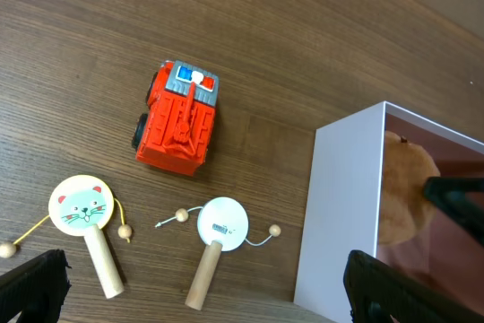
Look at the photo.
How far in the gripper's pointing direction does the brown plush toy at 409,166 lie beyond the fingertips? Around 6.4 inches
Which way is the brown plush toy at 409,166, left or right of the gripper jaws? Right
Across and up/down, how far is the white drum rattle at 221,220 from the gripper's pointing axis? Right: 0.5 inches, down: 3.8 inches
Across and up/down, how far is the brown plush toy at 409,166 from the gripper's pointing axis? Right: 7.2 inches, down: 1.8 inches
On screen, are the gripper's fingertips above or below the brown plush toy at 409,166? Below
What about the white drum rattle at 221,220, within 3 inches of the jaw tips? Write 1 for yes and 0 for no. 0
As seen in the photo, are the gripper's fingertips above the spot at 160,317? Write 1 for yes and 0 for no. 1
